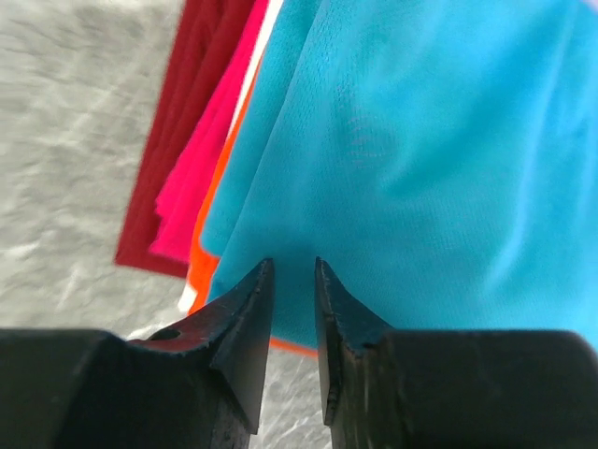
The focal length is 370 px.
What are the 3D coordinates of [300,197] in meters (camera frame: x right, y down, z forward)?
(-0.002, -0.010, 0.150)

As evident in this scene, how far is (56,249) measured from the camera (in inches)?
7.34

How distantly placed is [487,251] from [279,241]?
9.7 cm

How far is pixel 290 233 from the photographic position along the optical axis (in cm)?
15.2

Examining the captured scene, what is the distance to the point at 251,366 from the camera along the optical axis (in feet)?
0.347

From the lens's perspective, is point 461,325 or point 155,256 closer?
point 461,325

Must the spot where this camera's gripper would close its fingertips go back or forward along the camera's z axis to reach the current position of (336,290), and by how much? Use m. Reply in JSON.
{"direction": "back", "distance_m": 0.041}

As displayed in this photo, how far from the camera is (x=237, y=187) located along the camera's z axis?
14.9 cm

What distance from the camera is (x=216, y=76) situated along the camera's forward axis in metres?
0.174

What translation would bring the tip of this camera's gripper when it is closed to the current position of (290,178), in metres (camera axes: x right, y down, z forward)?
(-0.001, -0.036, -0.002)

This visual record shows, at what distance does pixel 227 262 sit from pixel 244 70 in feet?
0.290

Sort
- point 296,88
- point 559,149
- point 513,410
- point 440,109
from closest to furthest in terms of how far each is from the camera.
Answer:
point 513,410
point 296,88
point 440,109
point 559,149

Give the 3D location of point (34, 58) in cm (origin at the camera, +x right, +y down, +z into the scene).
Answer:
(-11.9, -7.2, 15.9)

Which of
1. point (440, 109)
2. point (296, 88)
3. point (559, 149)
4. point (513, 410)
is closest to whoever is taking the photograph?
point (513, 410)

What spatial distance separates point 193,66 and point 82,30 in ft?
0.162

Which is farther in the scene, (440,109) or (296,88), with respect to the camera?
(440,109)

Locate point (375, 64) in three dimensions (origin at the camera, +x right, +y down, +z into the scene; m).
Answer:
(0.028, -0.064, 0.149)

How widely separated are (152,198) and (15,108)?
69mm

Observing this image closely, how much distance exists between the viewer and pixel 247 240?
149 millimetres

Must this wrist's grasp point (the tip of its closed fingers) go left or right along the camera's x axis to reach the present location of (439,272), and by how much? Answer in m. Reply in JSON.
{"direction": "right", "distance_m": 0.066}

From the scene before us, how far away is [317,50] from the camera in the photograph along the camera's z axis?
0.137 meters

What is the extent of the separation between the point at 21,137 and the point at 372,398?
0.192 metres

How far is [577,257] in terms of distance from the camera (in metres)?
0.192

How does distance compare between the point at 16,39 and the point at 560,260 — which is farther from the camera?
the point at 560,260

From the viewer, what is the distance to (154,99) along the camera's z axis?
0.608ft

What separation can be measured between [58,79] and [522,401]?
0.204 m

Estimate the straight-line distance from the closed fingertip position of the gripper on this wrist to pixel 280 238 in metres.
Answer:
0.013
